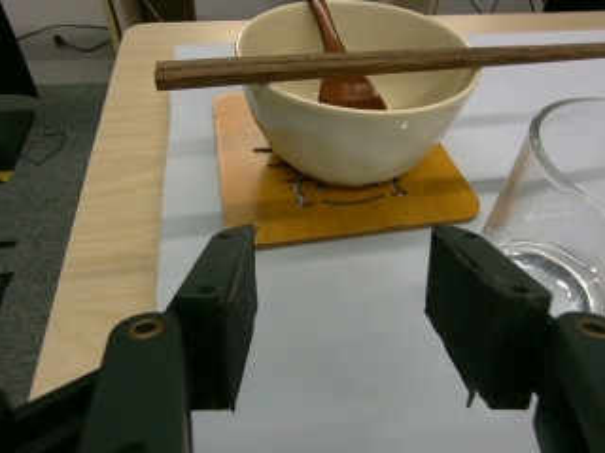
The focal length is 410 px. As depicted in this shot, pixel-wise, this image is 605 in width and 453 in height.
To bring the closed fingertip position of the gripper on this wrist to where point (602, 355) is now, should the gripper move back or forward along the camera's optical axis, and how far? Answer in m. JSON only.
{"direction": "back", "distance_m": 0.055}

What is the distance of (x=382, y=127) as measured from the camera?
17.0 centimetres

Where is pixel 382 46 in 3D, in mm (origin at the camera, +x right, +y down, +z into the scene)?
(49, -111, 251)

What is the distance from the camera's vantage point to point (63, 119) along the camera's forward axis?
136.9 cm

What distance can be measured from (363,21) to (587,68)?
0.767ft

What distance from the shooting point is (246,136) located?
261 mm

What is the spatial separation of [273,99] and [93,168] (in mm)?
156

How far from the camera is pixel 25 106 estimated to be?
1.422m

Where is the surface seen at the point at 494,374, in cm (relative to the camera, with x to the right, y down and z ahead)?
(3.5, 2.7, 7.4)

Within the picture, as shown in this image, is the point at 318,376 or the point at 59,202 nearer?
the point at 318,376

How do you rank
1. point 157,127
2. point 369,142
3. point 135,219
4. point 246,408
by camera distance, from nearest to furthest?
point 246,408
point 369,142
point 135,219
point 157,127

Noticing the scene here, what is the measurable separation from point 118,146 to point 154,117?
3.9cm

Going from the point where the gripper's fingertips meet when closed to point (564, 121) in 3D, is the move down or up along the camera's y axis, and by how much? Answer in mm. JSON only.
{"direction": "up", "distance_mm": 47}

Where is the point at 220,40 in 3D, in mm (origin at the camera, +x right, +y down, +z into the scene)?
(-80, -183, 402)

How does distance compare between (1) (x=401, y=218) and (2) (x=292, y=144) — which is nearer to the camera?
(2) (x=292, y=144)

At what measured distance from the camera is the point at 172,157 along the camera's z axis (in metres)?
0.251

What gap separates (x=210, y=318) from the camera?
2.81 inches

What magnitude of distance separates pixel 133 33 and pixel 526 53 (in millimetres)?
364

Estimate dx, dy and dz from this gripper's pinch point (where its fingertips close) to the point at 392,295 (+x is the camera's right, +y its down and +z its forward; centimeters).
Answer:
(3.0, 2.4, 7.7)

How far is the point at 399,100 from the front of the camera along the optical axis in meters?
0.255

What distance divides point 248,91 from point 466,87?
0.345ft

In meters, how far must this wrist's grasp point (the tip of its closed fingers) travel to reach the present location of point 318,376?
0.073

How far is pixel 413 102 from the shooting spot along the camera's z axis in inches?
9.80

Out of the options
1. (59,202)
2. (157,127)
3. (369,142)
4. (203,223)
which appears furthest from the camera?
(59,202)

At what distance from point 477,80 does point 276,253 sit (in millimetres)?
125

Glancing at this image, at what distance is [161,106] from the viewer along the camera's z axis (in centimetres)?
32.0

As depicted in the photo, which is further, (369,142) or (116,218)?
(116,218)
